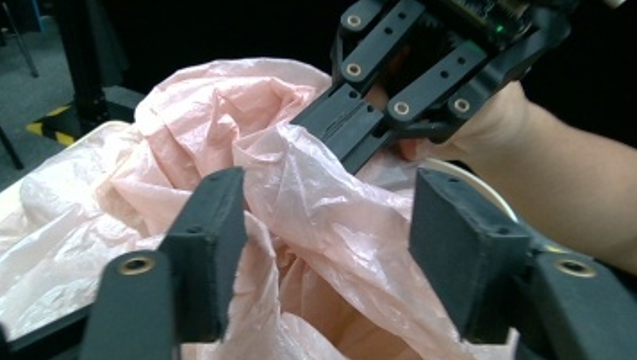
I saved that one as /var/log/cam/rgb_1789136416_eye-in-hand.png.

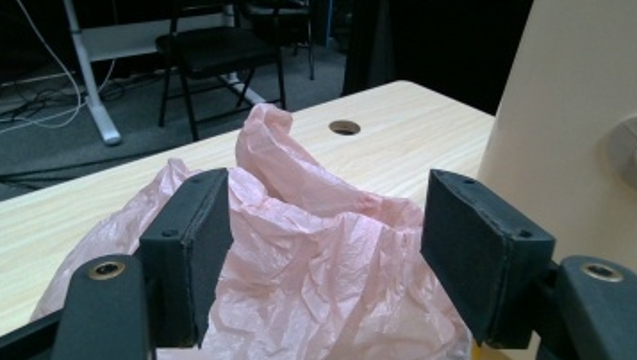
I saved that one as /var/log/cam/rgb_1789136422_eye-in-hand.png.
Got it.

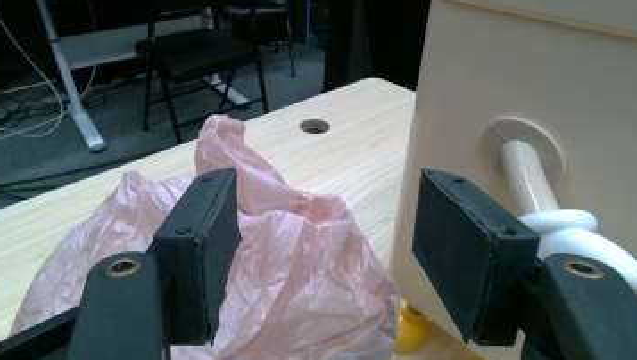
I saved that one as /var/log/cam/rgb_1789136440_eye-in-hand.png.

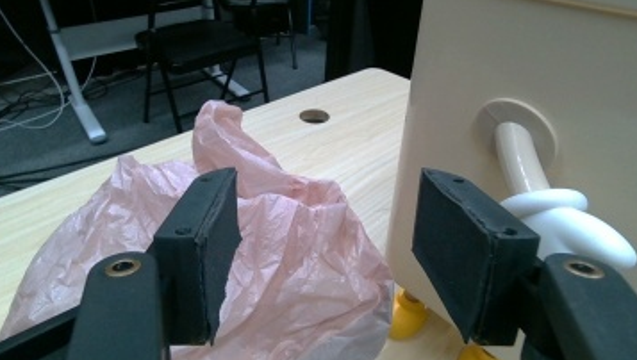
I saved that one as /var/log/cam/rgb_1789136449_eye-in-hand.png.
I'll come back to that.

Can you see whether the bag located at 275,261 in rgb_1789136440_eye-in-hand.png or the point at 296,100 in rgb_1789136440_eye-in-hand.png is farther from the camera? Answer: point at 296,100 in rgb_1789136440_eye-in-hand.png
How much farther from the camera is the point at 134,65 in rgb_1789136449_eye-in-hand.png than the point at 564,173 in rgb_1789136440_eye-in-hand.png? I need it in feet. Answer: 7
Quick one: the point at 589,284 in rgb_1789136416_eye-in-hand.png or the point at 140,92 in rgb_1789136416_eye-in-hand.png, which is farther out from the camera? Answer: point at 140,92 in rgb_1789136416_eye-in-hand.png
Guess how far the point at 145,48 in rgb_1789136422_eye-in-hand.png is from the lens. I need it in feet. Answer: 6
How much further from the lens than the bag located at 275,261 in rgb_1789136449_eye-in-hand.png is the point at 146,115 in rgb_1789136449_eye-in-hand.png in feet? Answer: 5
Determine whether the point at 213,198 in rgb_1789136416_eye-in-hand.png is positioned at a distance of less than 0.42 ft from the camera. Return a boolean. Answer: true
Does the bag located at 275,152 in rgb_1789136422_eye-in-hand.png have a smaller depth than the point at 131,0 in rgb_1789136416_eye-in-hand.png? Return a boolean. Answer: true
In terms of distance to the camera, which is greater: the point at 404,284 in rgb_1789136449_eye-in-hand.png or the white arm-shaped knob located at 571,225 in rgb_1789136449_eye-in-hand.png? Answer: point at 404,284 in rgb_1789136449_eye-in-hand.png
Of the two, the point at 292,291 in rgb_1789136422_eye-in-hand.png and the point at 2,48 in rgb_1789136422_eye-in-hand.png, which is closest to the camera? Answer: point at 292,291 in rgb_1789136422_eye-in-hand.png
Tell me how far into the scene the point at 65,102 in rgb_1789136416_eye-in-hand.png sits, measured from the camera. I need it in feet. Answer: 6
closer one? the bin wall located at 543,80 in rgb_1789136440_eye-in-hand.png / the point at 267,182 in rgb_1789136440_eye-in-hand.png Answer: bin wall located at 543,80 in rgb_1789136440_eye-in-hand.png
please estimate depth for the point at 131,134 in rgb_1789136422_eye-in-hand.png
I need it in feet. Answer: 6
